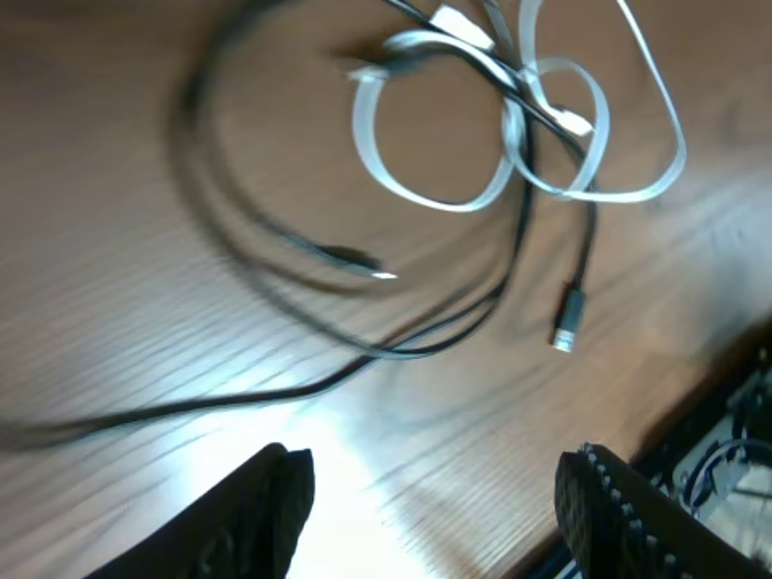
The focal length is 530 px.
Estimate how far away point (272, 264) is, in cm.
24.4
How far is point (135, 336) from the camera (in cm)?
22.1
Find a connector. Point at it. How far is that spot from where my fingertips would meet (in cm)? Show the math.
Where the fingertips would meet: pixel (431, 475), depth ~ 9.5 cm
Connector: pixel (573, 299), depth ~ 33.3 cm
Forward = object depth - fingertip depth = 33.3 - 9.5 = 23.8 cm
Right of the fingertips ~ 8.8 cm
Down from the fingertips ~ -2.8 cm
Distance = sqrt(forward**2 + right**2 + down**2) = sqrt(23.8**2 + 8.8**2 + (-2.8)**2) = 25.5 cm
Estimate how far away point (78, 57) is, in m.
0.196
